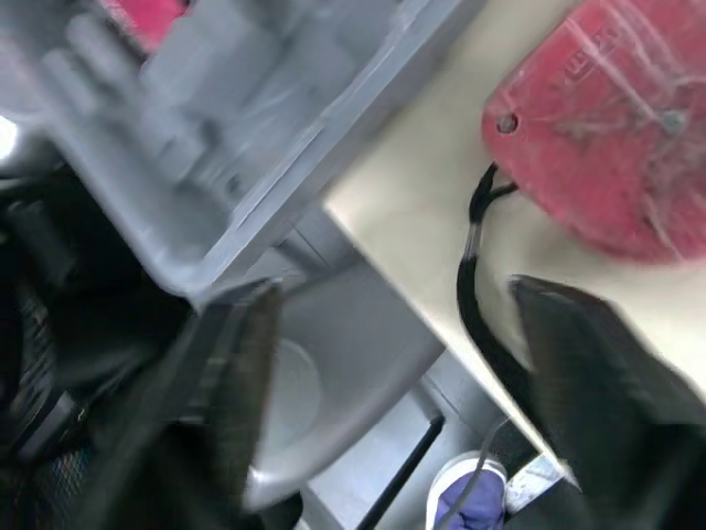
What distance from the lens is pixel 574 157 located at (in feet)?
0.301

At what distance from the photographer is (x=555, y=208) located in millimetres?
94

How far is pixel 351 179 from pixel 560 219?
5.5cm

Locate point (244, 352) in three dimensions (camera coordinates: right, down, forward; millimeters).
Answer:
(-18, 14, 72)

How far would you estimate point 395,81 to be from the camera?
9.7cm

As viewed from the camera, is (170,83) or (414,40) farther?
(170,83)

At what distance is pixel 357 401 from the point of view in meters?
0.223

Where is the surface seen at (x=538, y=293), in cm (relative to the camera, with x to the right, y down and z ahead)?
(3.8, 0.6, 9.0)

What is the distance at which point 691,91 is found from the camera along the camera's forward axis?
0.277 ft

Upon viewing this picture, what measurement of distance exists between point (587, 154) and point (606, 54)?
20mm

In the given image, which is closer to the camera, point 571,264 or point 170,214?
point 571,264

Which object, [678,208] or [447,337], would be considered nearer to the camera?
[678,208]

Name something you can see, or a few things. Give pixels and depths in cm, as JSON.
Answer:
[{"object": "tape measure", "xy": [607, 145], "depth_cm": 9.0}]

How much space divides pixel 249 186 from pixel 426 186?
0.050 m

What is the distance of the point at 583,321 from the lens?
0.073m

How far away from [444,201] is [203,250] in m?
0.066

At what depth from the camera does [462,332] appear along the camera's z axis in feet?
0.373

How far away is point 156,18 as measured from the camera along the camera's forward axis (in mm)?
121
